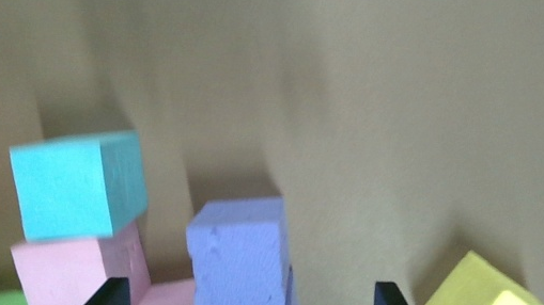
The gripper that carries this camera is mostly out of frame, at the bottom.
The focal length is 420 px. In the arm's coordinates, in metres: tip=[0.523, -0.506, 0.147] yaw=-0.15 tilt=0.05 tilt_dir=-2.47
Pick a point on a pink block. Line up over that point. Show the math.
Pink block: pixel (60, 274)
Where the gripper would land: (267, 231)
Gap right in the picture: about -0.136 m
Gap up in the picture: about -0.031 m
Picture right, in the arm's axes = (cos(yaw), sin(yaw)) = (cos(-0.15), sin(-0.15)) = (0.989, -0.149)
Picture up, in the arm's axes = (-sin(yaw), cos(yaw)) = (0.149, 0.989)
Move = gap right * picture right + gap up * picture up = -0.136 * (0.989, -0.149) + (-0.031) * (0.149, 0.989) = (-0.139, -0.010) m
New position = tip + move = (0.523, -0.506) + (-0.139, -0.010) = (0.384, -0.516) m
Length of the move = sqrt((-0.139)^2 + (-0.010)^2) = 0.139 m
Lined up before moving (within 0.02 m)? 0.139 >= 0.02, so no
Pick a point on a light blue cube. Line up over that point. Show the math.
Light blue cube: pixel (79, 185)
Where the gripper would land: (267, 231)
Gap right in the picture: about -0.117 m
Gap up in the picture: about 0.029 m
Picture right, in the arm's axes = (cos(yaw), sin(yaw)) = (cos(-0.15), sin(-0.15)) = (0.989, -0.149)
Picture up, in the arm's axes = (-sin(yaw), cos(yaw)) = (0.149, 0.989)
Move = gap right * picture right + gap up * picture up = -0.117 * (0.989, -0.149) + 0.029 * (0.149, 0.989) = (-0.111, 0.046) m
New position = tip + move = (0.523, -0.506) + (-0.111, 0.046) = (0.412, -0.460) m
Length of the move = sqrt((-0.111)^2 + 0.046^2) = 0.120 m
Lined up before moving (within 0.02 m)? 0.120 >= 0.02, so no
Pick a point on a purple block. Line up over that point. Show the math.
Purple block: pixel (236, 237)
Where the gripper would land: (267, 231)
Gap right in the picture: about -0.019 m
Gap up in the picture: about -0.004 m
Picture right, in the arm's axes = (cos(yaw), sin(yaw)) = (cos(-0.15), sin(-0.15)) = (0.989, -0.149)
Picture up, in the arm's axes = (-sin(yaw), cos(yaw)) = (0.149, 0.989)
Move = gap right * picture right + gap up * picture up = -0.019 * (0.989, -0.149) + (-0.004) * (0.149, 0.989) = (-0.019, -0.001) m
New position = tip + move = (0.523, -0.506) + (-0.019, -0.001) = (0.504, -0.507) m
Length of the move = sqrt((-0.019)^2 + (-0.001)^2) = 0.019 m
Lined up before moving (within 0.02 m)? 0.019 < 0.02, so yes
